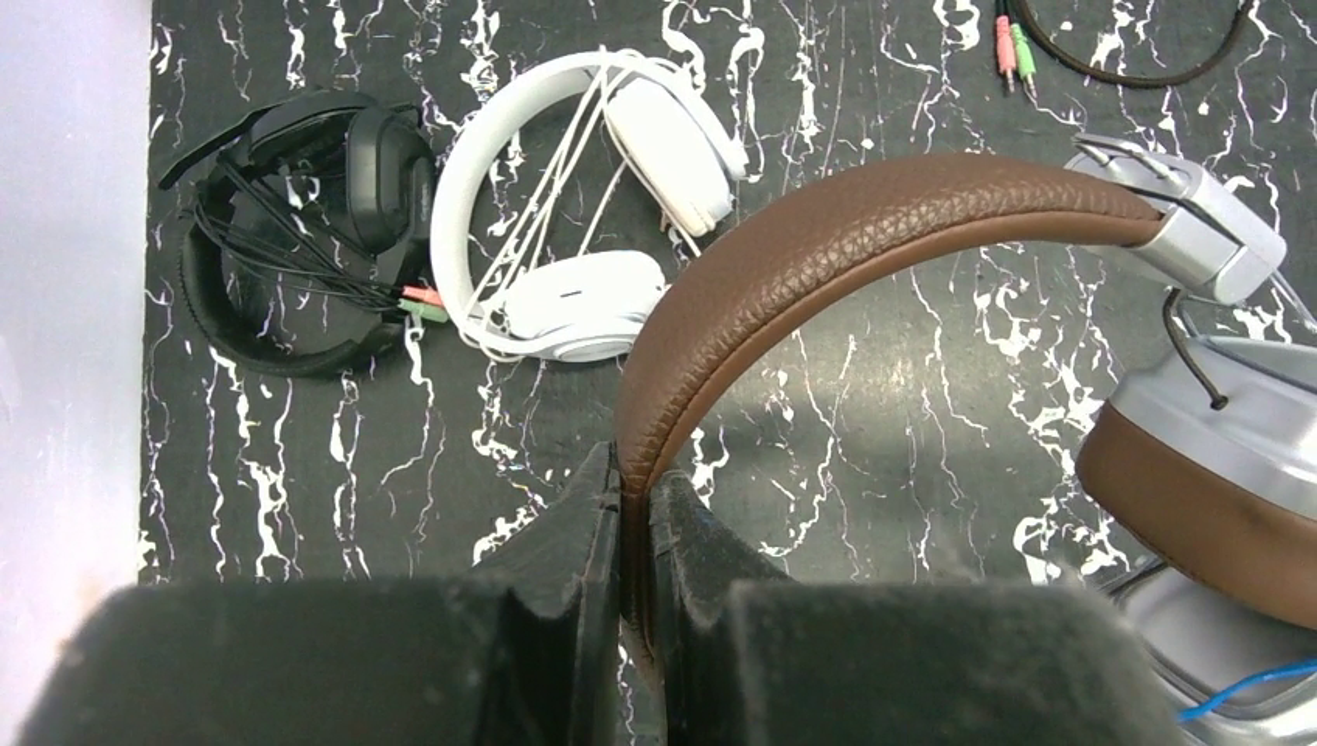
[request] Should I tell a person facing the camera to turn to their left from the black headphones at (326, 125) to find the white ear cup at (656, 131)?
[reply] Yes.
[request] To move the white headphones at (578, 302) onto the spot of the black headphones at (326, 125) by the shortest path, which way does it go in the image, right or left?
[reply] Left.
